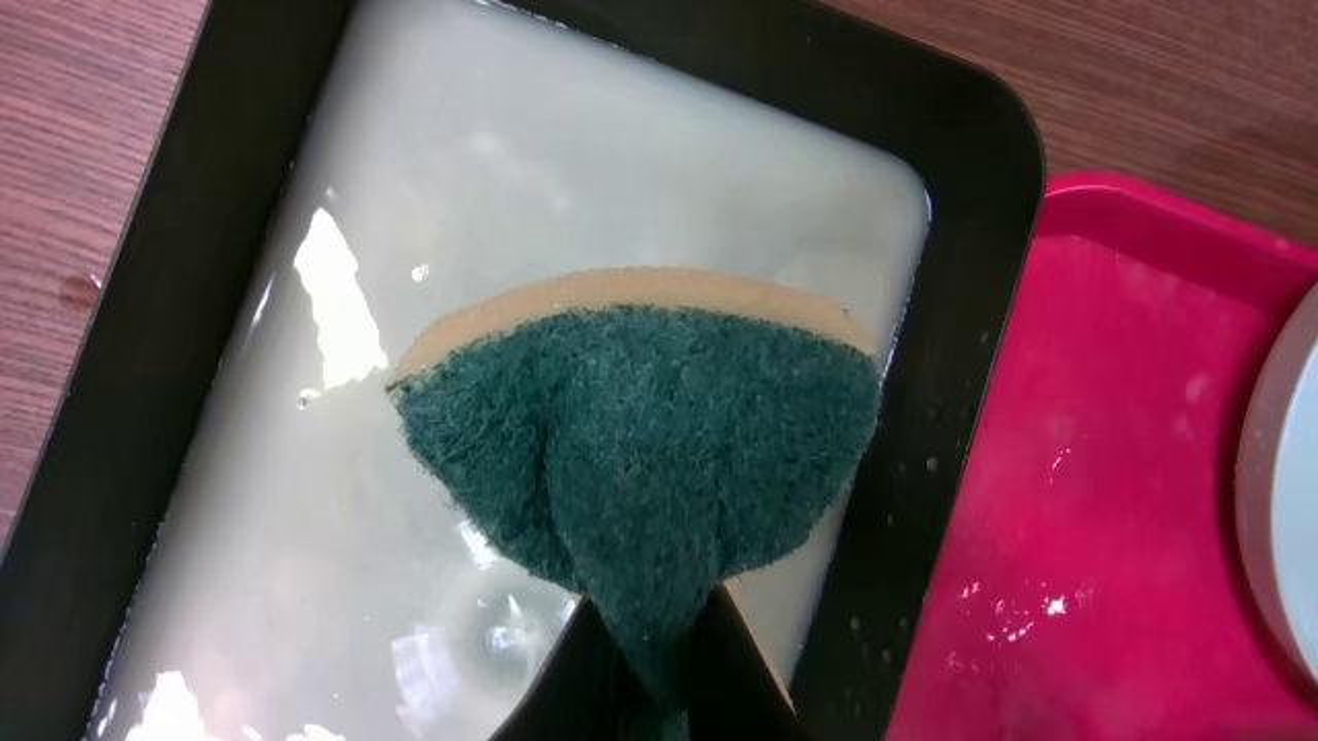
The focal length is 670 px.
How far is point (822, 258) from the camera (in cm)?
19.2
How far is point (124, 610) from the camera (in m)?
0.166
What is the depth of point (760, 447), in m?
0.079
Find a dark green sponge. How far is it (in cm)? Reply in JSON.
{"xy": [639, 435], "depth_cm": 7.6}
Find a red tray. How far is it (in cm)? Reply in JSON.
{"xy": [1096, 641], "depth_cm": 20.0}
